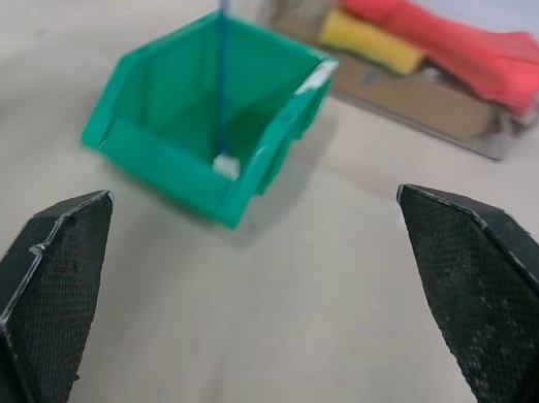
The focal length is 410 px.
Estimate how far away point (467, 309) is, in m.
0.073
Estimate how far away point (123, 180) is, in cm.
27.8
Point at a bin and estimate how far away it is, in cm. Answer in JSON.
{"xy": [152, 158], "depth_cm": 26.3}
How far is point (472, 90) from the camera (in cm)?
42.6
